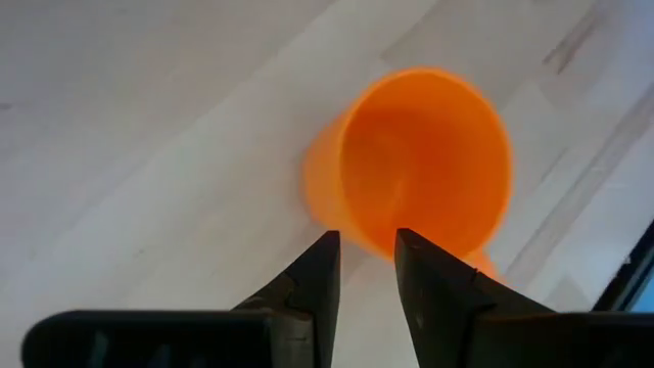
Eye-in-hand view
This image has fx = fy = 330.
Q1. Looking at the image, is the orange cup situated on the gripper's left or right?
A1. right

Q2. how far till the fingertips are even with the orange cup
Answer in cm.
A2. approximately 11.5cm

